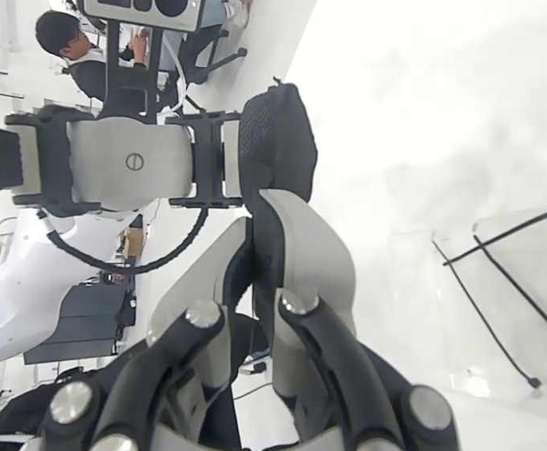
Q: Depth comparison between the point at x=382, y=85 and the point at x=56, y=164: which is farther? Answer in a sentence.
A: Seen from the camera, of the point at x=382, y=85 and the point at x=56, y=164 the further one is the point at x=382, y=85.
Q: How far away does the point at x=299, y=338 sit from the point where this was shot (cm)? Answer in a sentence.
A: Seen from the camera, the point at x=299, y=338 lies at a depth of 8.3 centimeters.
Q: What depth does the camera see the point at x=280, y=33 at (cm)? Answer in a sentence.
A: The range from the camera to the point at x=280, y=33 is 179.5 centimeters.
Q: Which one's nearer, the point at x=6, y=84 or the point at x=248, y=69? Answer in a sentence.
A: Of the point at x=6, y=84 and the point at x=248, y=69, the lower depth value goes to the point at x=248, y=69.
Q: depth of the point at x=57, y=445
In cm, please. Answer in a sentence.
A: The point at x=57, y=445 appears at a camera distance of 6.2 centimeters.
Q: Please compute the straight-line distance between the point at x=299, y=338 and the point at x=382, y=85. In cm, please. Answer in a sentence.
A: From the point at x=299, y=338 to the point at x=382, y=85 it is 28.3 centimeters.
